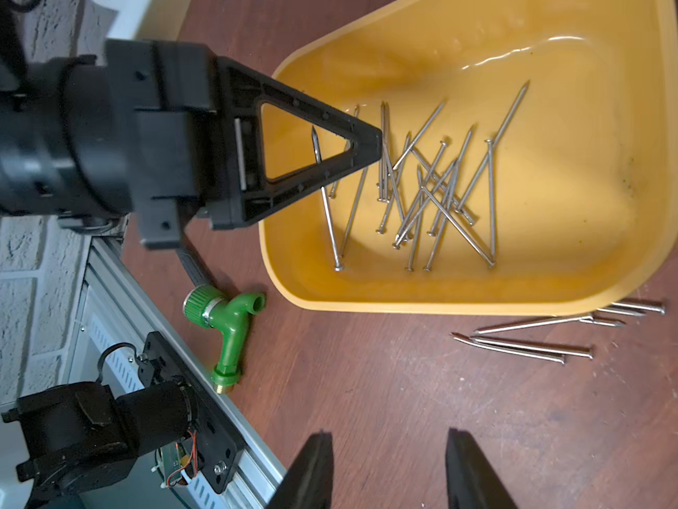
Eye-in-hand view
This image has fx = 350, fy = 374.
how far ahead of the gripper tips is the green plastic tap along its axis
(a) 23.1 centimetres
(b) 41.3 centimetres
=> (a)
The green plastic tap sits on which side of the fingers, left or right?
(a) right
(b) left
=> (b)
